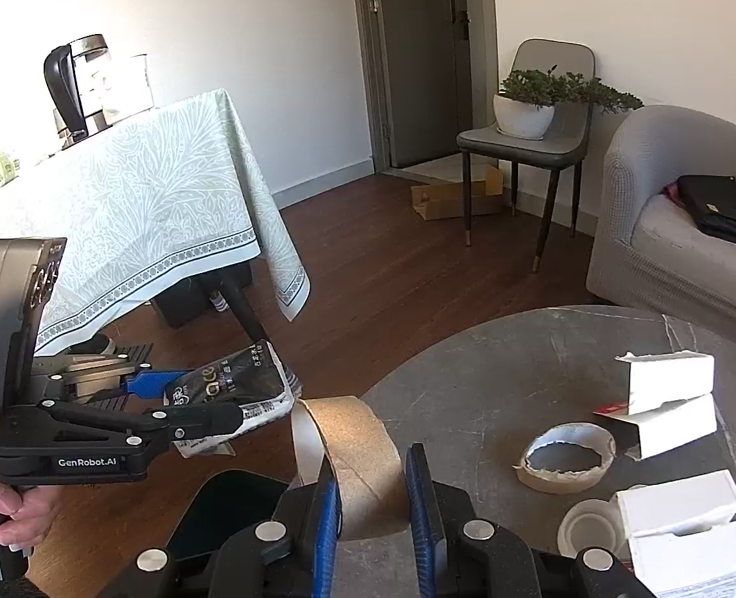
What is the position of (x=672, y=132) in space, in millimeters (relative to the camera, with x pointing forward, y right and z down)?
(884, 940, -568)

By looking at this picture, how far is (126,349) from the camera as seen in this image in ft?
3.974

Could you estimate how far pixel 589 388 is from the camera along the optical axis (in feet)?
0.784

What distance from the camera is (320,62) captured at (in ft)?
6.099

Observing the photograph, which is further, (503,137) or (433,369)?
(503,137)

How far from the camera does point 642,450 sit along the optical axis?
168 mm

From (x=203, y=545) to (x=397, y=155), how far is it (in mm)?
2357

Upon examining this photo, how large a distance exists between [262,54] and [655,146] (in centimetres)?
173.5

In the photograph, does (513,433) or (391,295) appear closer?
(513,433)

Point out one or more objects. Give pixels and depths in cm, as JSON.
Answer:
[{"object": "open white carton", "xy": [670, 402], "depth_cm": 18.0}, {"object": "cloth-covered table", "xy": [131, 209], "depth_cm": 50.5}, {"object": "small white roll", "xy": [587, 524], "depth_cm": 16.2}, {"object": "flattened brown cardboard tape core", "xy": [362, 466], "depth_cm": 10.2}]

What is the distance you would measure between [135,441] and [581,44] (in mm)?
1705

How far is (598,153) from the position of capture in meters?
1.291

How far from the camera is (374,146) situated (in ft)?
7.647

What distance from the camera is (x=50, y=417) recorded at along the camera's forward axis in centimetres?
12.8

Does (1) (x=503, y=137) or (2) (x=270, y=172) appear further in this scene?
(2) (x=270, y=172)

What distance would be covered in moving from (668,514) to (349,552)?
0.526 feet

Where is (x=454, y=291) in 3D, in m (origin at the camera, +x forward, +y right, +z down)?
(1.246, 0.276, -0.026)

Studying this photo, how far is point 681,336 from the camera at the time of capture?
0.268m
